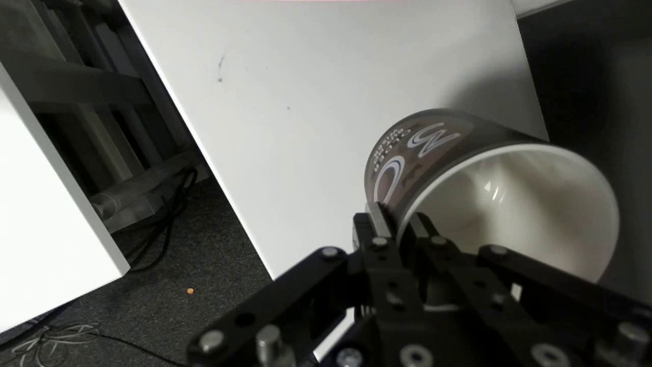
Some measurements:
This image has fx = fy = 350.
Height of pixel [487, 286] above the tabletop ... 0.20 m
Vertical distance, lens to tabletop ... 0.28 m
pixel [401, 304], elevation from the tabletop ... 0.21 m
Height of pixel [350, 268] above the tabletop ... 0.17 m
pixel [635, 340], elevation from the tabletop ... 0.22 m
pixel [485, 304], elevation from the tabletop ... 0.21 m
